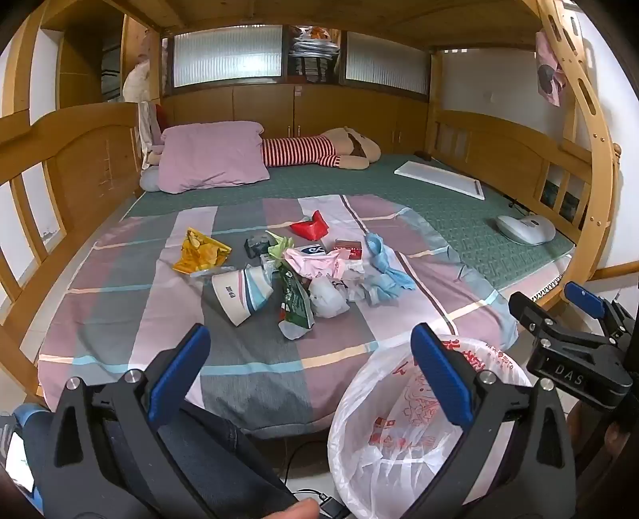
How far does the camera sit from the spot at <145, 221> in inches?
Approx. 27 in
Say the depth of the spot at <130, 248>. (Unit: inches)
Approx. 22 in
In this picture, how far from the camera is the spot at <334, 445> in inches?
Approx. 8 in
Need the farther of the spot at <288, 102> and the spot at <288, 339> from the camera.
The spot at <288, 102>
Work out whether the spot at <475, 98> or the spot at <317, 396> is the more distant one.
The spot at <475, 98>
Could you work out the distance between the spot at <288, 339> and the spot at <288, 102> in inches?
Approx. 58 in
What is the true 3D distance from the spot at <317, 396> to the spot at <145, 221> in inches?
Approx. 29 in
